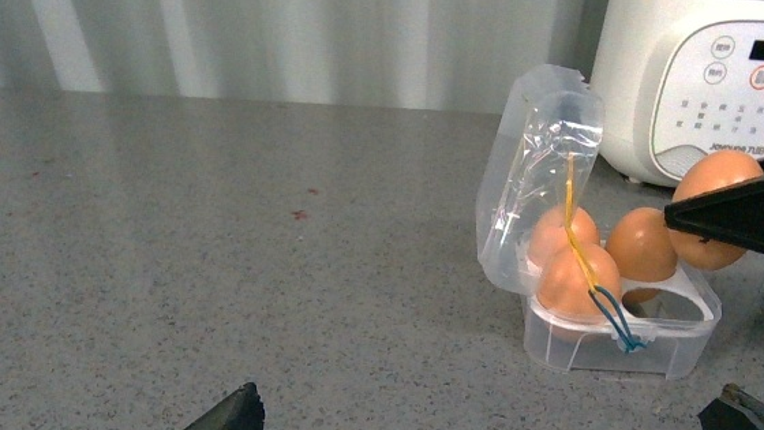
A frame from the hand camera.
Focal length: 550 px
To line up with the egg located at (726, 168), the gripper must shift right.
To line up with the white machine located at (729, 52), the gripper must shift right.
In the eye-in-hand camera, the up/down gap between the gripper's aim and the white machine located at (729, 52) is 0.019 m up.
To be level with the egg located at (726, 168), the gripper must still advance 0.155 m.
